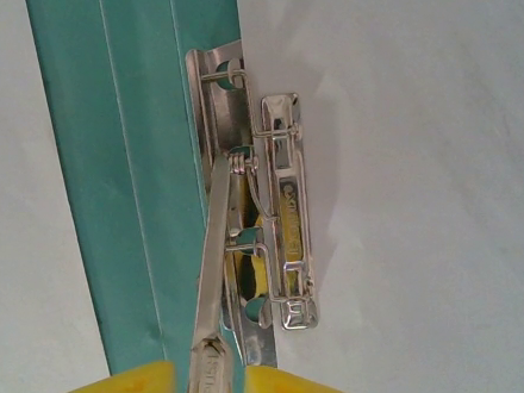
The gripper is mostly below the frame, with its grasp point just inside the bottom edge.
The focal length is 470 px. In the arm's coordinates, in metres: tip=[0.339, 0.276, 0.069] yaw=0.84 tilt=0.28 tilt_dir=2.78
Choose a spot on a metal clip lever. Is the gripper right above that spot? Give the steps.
Metal clip lever: pixel (219, 262)
Where the gripper would land: (211, 387)
Offset right in the picture ≈ 0.000 m
Offset up in the picture ≈ 0.020 m
Picture right, in the arm's axes = (cos(yaw), sin(yaw)) = (cos(0.84), sin(0.84)) = (0.667, 0.745)
Picture up, in the arm's axes = (-sin(yaw), cos(yaw)) = (-0.745, 0.667)
Move = offset right · picture right + offset up · picture up = 0.000 · (0.667, 0.745) + 0.020 · (-0.745, 0.667) = (-0.015, 0.013) m
Target = tip + move = (0.339, 0.276) + (-0.015, 0.013) = (0.324, 0.289) m
Distance to move = √((-0.015)² + 0.013²) = 0.01985 m
Lined up (within 0.02 m)? 0.01985 < 0.02, so yes
